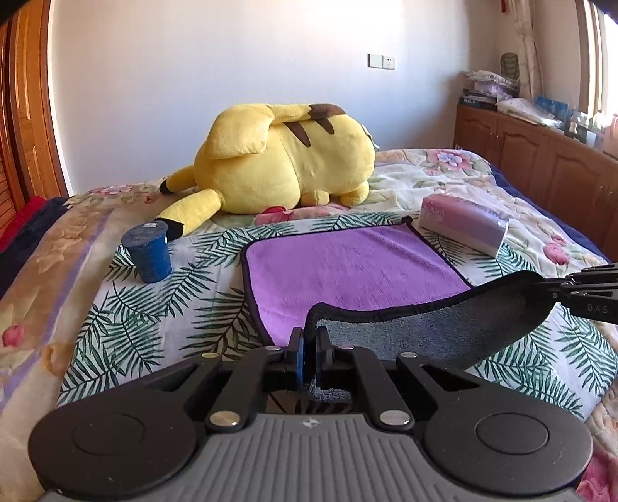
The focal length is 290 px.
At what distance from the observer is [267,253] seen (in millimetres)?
383

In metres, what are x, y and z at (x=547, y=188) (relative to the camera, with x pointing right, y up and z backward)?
(1.094, 0.367, -0.960)

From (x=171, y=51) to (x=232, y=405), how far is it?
156.5 centimetres

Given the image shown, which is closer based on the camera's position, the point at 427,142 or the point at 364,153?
the point at 364,153

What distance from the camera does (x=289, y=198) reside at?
0.53 metres

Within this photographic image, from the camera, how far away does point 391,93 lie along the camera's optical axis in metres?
1.35

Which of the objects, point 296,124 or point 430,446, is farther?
point 296,124

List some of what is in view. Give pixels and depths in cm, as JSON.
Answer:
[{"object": "palm-leaf patterned bedspread", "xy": [147, 309], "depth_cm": 29.3}, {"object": "small dark blue plastic cup", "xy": [148, 253], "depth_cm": 30.7}]

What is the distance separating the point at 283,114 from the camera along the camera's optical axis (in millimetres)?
489

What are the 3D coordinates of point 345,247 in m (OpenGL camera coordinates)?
(0.046, 0.027, -0.395)

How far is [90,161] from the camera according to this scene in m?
1.15

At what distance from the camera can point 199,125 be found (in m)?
1.25

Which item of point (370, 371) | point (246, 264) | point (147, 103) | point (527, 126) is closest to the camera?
point (370, 371)

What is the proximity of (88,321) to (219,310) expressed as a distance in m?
0.17

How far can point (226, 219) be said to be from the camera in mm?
490

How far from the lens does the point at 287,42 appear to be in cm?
109.4

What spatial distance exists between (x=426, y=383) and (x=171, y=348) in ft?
0.81

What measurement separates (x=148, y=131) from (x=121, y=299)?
129.6 centimetres
